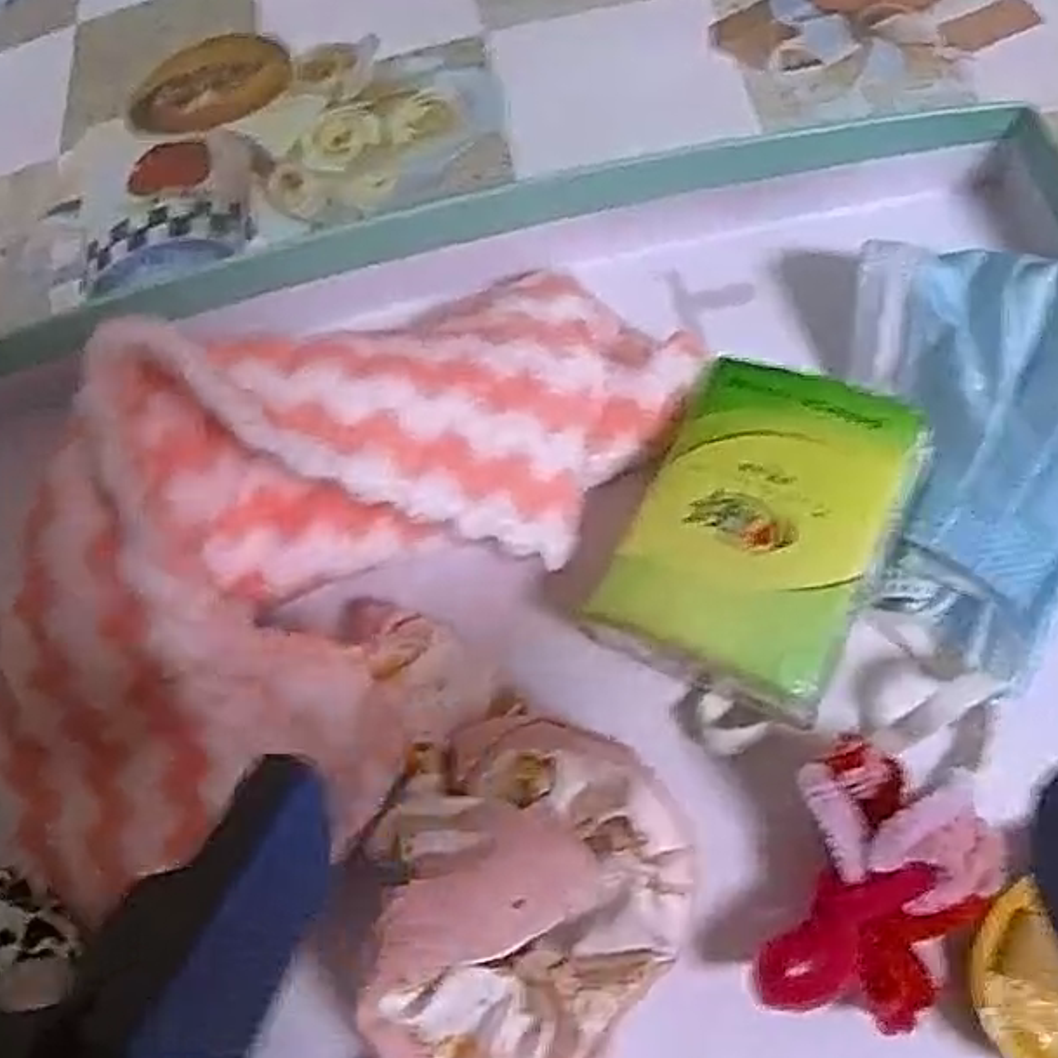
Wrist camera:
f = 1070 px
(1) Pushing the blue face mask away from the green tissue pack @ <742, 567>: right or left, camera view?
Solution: right
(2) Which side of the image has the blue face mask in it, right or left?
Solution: right
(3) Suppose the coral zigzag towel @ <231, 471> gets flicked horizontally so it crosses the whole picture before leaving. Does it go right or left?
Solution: right
